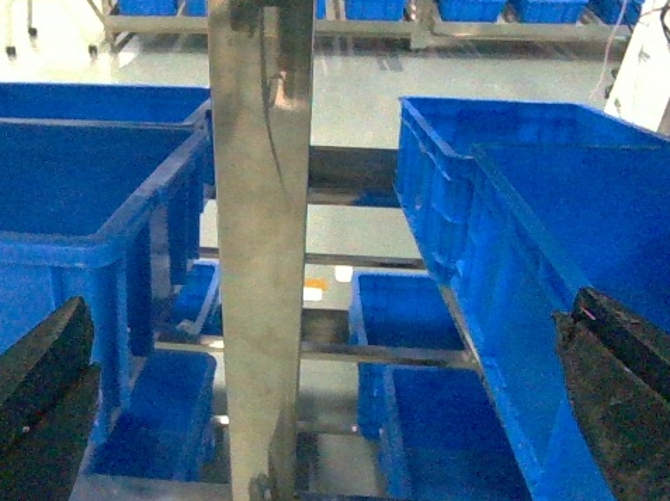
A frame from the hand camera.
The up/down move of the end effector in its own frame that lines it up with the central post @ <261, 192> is 45 mm down.
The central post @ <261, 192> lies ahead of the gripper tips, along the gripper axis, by 117 mm.
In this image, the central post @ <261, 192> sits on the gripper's left.
